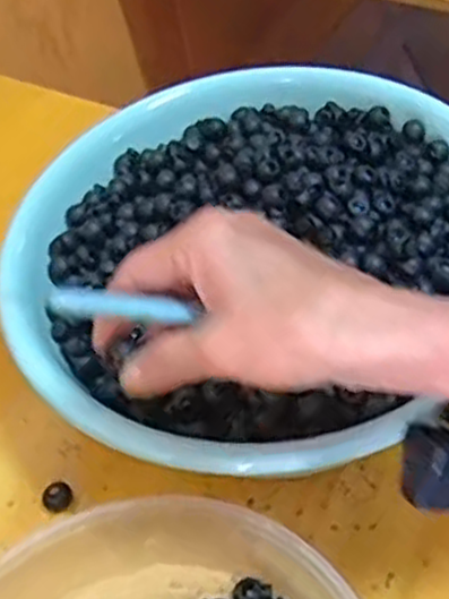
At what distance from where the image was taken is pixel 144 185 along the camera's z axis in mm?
552

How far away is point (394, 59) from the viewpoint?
1084mm

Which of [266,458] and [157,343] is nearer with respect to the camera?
[157,343]

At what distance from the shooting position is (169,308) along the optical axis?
0.349 metres

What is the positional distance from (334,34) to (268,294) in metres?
0.860

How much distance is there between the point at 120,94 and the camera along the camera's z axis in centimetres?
107.1

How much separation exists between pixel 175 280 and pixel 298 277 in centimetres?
5.5

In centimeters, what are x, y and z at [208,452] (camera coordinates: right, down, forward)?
(-0.7, 6.9, 40.2)

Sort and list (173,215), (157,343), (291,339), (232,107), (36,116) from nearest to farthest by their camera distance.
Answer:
(291,339), (157,343), (173,215), (232,107), (36,116)

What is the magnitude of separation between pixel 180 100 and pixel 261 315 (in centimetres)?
31.1

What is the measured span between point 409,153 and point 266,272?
250 millimetres

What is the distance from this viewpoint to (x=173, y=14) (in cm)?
111.5

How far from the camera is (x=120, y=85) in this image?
3.497 feet

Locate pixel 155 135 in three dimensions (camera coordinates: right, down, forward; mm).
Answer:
(-48, -114, 581)

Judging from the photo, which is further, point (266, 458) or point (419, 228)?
point (419, 228)

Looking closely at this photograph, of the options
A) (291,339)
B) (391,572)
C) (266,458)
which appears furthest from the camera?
(391,572)

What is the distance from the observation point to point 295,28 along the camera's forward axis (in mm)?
1103

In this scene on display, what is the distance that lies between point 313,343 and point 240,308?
0.105 feet

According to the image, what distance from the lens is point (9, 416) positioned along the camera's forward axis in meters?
0.546

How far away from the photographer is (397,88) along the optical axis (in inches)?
21.69

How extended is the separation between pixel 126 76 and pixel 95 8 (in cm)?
9.8

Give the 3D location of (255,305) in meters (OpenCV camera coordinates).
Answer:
(0.012, 0.002, 0.315)
